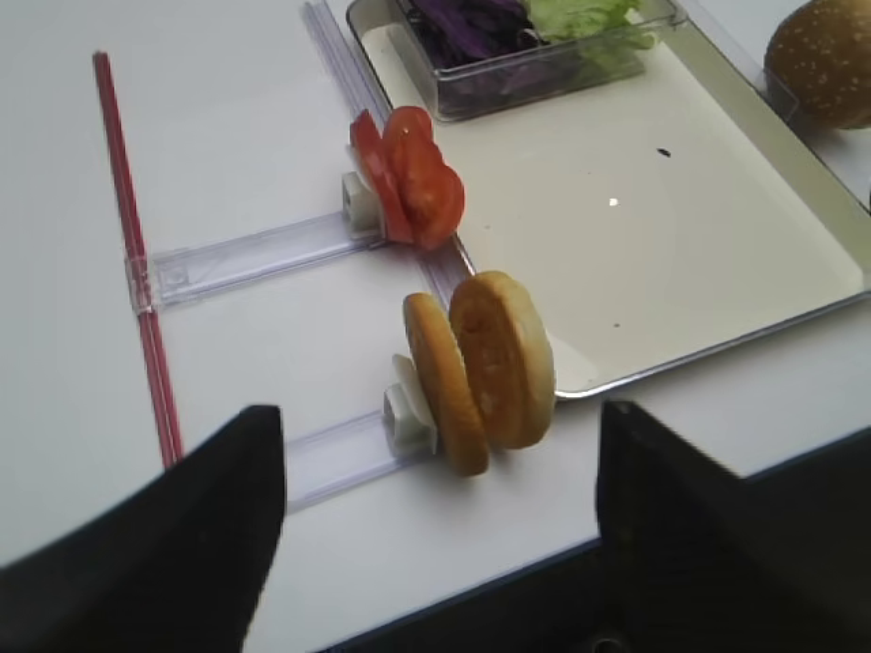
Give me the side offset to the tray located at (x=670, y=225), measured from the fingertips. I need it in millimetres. 156 millimetres right, approximately.
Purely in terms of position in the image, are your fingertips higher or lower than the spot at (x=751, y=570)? The fingertips are higher in the image.
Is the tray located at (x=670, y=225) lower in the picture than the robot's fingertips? No.
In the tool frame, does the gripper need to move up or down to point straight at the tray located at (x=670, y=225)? Go down.
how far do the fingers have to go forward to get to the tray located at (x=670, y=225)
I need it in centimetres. It's 32.3 centimetres.
